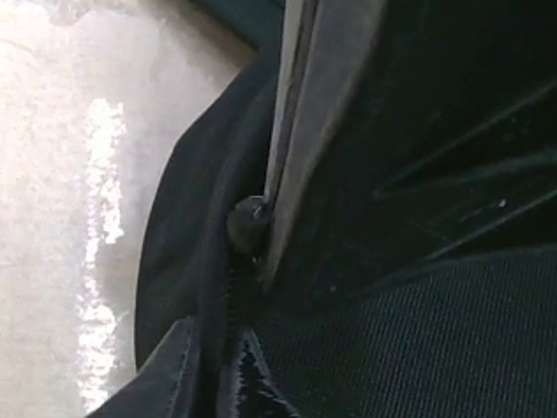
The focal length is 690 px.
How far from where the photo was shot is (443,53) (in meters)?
0.066

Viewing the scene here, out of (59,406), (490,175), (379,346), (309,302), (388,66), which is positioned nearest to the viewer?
(388,66)

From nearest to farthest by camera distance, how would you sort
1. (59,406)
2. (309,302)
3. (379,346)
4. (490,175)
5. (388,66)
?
(388,66)
(490,175)
(309,302)
(379,346)
(59,406)

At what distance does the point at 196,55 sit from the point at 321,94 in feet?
0.746

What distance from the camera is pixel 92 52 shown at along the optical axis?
28.3cm

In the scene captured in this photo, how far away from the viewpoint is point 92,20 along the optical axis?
286 mm

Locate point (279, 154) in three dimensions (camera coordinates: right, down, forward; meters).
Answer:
(0.000, -0.008, 0.096)

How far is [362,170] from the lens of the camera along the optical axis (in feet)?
0.272

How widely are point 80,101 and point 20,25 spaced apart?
4.1cm

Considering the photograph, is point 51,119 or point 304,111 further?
point 51,119

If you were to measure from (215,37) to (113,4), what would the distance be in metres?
0.045

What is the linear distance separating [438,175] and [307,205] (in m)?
0.017

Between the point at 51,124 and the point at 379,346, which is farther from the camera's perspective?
the point at 51,124

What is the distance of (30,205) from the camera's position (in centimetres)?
26.4

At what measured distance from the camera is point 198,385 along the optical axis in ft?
0.349

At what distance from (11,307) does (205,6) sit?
14.3 cm

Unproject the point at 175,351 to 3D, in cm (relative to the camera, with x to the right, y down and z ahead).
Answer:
(-1.9, 2.6, 12.2)

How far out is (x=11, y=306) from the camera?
25.4cm

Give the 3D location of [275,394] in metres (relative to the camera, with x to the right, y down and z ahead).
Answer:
(0.000, 0.028, 0.102)

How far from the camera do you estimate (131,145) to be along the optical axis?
10.89 inches

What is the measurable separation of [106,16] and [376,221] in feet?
0.746

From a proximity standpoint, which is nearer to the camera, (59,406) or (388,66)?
(388,66)

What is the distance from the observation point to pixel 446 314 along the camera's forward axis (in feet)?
0.532
